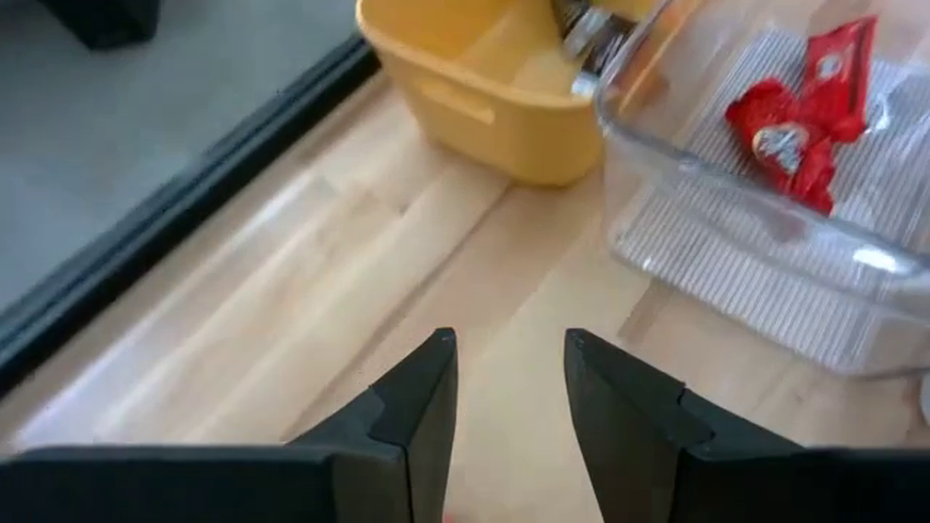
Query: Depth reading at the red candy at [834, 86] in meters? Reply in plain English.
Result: Seen from the camera, the red candy at [834, 86] lies at a depth of 0.247 m.
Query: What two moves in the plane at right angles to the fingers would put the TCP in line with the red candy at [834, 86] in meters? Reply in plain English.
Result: Aligning the claw with the red candy at [834, 86] in the end effector's frame takes 0.183 m to the right and 0.060 m up.
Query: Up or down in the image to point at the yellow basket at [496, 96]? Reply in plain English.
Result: From the wrist cam's viewpoint, getting the tool on the yellow basket means going up.
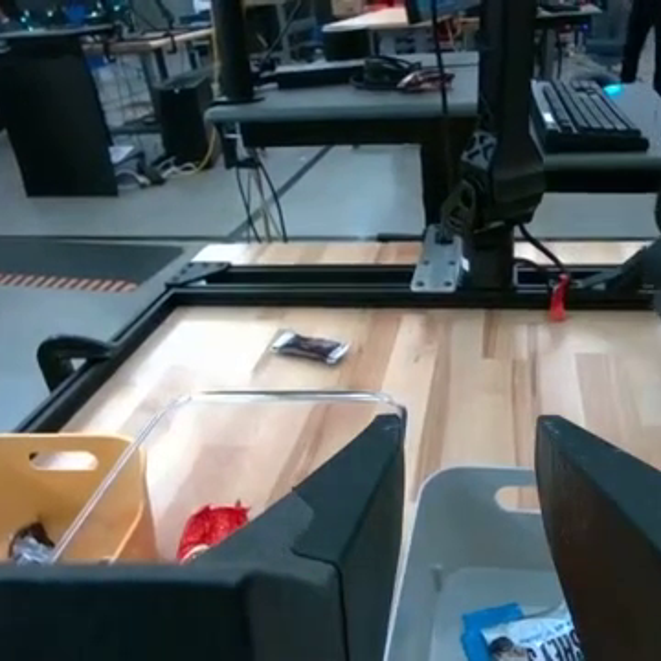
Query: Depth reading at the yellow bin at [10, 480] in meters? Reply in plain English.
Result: Seen from the camera, the yellow bin lies at a depth of 0.392 m.
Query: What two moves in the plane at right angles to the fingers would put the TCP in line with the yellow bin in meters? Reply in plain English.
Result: Aligning the claw with the yellow bin in the end effector's frame takes 0.282 m to the left and 0.169 m down.
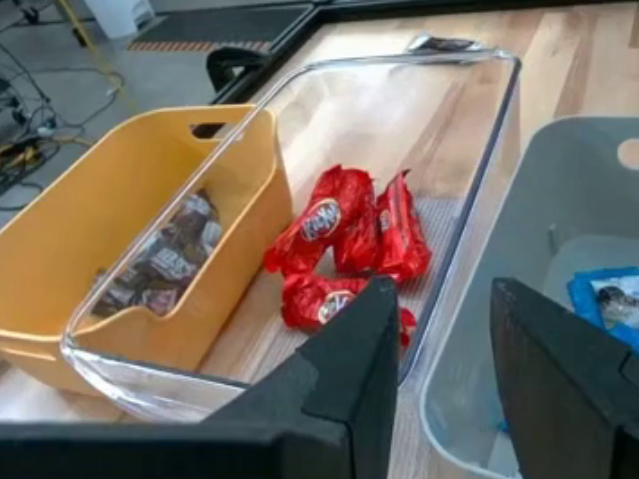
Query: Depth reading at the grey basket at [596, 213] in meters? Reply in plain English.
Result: Seen from the camera, the grey basket lies at a depth of 0.329 m.
